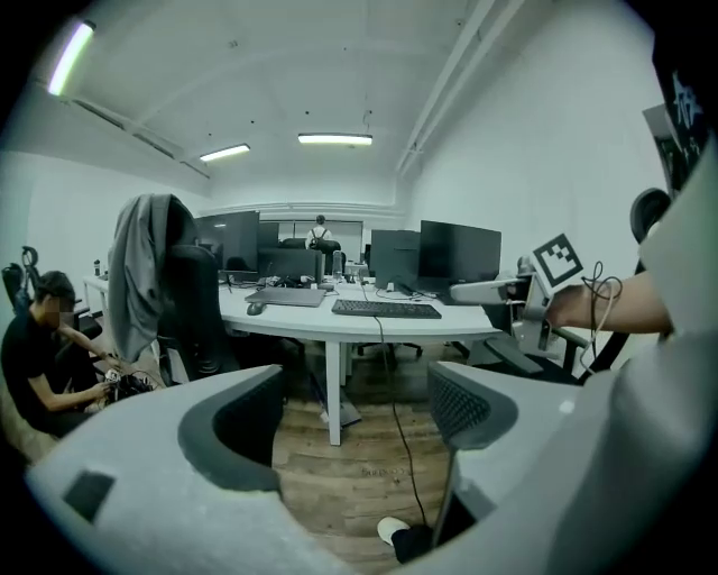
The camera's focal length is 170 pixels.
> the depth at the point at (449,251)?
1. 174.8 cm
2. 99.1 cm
2
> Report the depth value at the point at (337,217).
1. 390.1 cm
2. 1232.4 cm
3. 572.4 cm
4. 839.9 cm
1
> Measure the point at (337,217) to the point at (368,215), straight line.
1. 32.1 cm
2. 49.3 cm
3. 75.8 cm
3
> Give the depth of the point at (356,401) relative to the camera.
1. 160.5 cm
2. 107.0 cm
2
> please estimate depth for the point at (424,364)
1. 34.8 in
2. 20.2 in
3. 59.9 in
3
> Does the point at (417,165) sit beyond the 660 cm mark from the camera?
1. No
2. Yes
1
